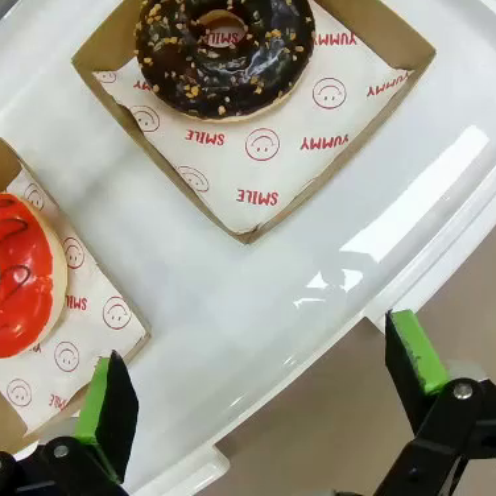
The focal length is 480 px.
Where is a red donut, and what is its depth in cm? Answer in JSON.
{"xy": [0, 323], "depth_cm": 24.3}
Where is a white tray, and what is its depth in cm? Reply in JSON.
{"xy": [240, 317], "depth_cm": 23.9}
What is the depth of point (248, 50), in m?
0.236
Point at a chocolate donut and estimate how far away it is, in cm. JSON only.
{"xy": [205, 81], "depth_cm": 23.6}
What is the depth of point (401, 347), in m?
0.122
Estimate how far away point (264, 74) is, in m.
0.231
